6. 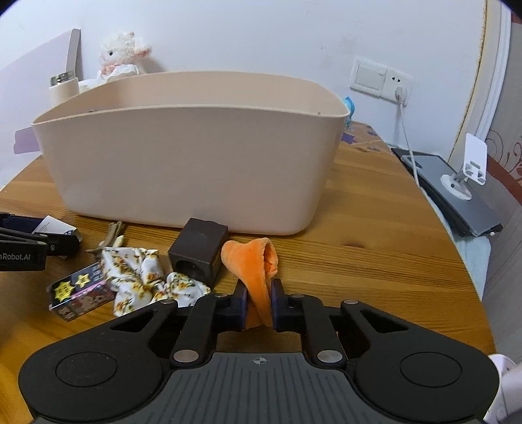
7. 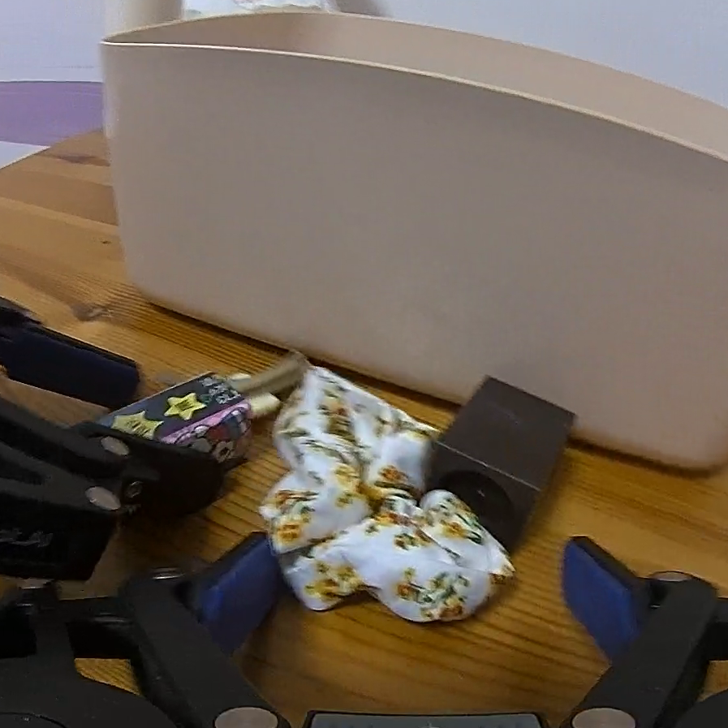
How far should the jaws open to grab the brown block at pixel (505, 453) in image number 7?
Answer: I'd put it at 0.033 meters.
